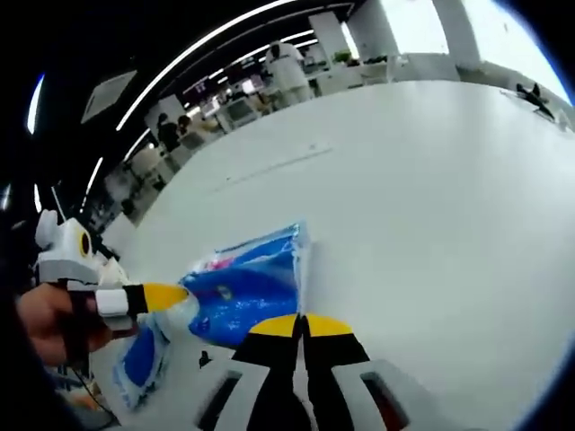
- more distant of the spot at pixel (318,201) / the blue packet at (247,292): the spot at pixel (318,201)
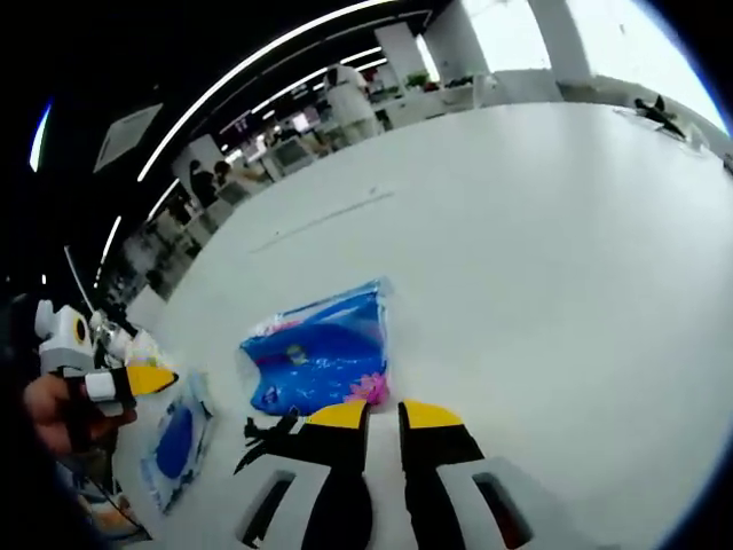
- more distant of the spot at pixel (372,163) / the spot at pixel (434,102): the spot at pixel (434,102)
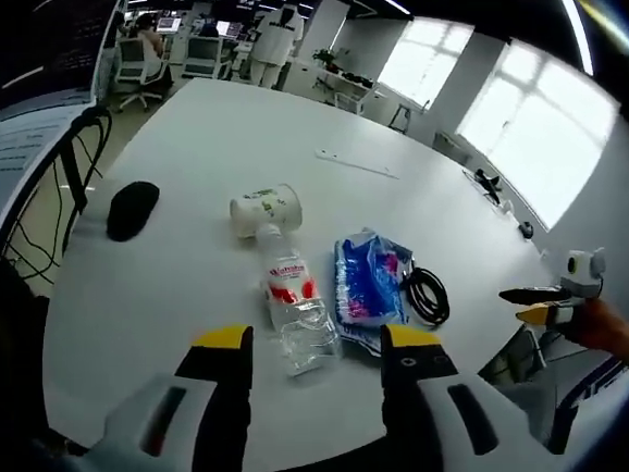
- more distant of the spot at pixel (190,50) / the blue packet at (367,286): the spot at pixel (190,50)
